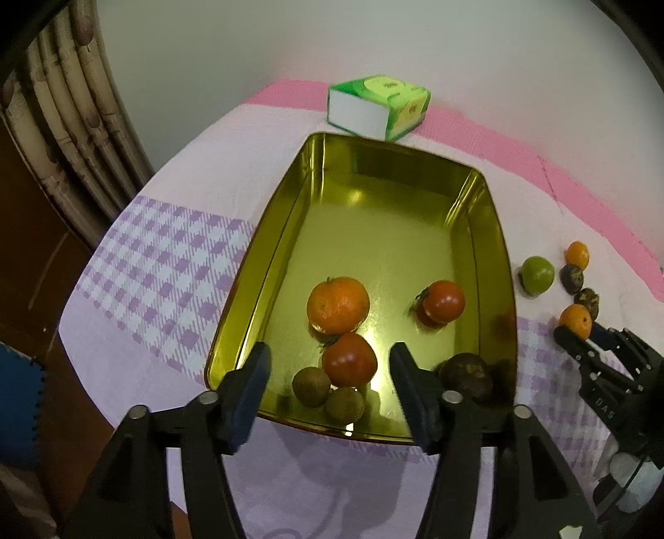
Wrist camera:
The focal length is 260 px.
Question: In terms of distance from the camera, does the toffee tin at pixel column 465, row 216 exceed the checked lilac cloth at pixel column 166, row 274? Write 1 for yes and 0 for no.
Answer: 1

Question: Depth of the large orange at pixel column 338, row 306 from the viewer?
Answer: The camera is 5.9 in from the large orange at pixel column 338, row 306.

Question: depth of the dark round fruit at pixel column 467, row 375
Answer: I'd say 5.5 in.

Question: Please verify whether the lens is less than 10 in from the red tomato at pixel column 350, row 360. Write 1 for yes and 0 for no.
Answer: 1

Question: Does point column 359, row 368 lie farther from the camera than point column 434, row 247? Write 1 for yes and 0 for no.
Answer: 0

